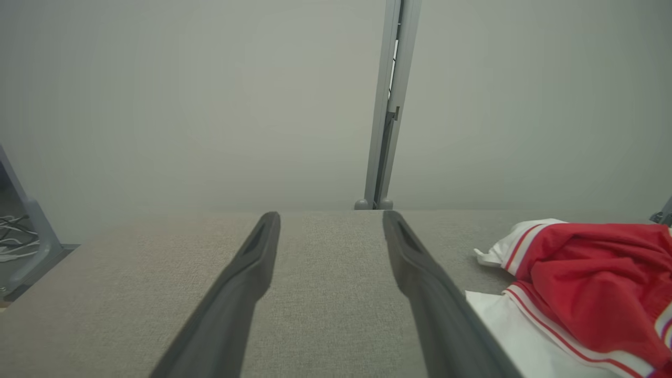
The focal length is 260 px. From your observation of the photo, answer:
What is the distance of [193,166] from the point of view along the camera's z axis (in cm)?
67.8

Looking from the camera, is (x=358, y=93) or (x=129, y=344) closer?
(x=129, y=344)

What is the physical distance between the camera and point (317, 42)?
1.821ft

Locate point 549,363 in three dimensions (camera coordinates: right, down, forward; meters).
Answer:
(0.184, 0.140, 0.213)

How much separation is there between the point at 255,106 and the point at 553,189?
88.8 centimetres

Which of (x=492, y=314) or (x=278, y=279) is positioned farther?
(x=278, y=279)

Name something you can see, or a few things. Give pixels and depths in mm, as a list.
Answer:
- garment [587, 283]: 220 mm

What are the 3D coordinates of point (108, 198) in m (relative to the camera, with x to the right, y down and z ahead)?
(-0.642, -0.005, 0.711)

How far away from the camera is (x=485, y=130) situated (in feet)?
2.21

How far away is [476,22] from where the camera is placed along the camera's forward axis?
1.823ft

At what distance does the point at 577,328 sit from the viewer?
0.21 m

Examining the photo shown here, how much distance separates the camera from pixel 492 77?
2.010ft

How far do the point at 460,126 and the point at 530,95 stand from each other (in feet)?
0.60

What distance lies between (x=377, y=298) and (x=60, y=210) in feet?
3.16

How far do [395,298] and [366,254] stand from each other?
0.247 feet

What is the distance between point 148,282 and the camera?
0.29m

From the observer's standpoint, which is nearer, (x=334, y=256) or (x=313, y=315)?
(x=313, y=315)

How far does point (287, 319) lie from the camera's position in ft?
0.81
